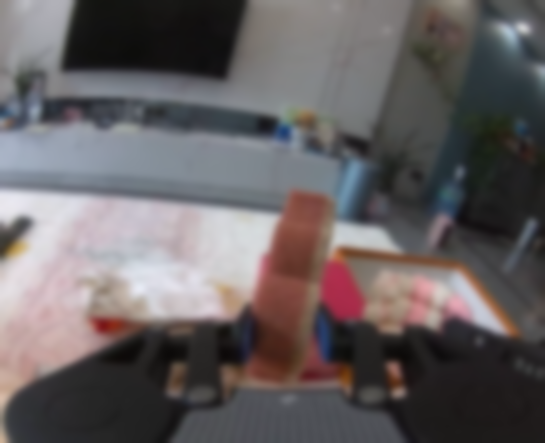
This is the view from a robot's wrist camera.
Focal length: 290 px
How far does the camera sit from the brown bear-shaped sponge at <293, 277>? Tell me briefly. Roughly 0.135 m.
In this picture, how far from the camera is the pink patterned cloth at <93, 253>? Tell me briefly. The depth is 0.447 m.
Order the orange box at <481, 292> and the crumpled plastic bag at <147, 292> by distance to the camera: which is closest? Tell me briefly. The crumpled plastic bag is closer to the camera.
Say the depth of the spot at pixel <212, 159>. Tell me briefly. About 1.763 m.
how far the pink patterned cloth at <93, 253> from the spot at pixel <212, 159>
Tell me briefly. My estimate is 1.388 m.
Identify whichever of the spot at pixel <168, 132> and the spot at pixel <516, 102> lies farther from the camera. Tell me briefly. The spot at pixel <516, 102>.
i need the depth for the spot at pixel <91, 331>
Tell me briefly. Its depth is about 0.314 m.
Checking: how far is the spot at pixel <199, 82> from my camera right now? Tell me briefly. Its depth is about 1.729 m.
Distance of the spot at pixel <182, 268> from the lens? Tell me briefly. Depth: 0.421 m.
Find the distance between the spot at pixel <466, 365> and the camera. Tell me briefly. It's about 0.056 m away.
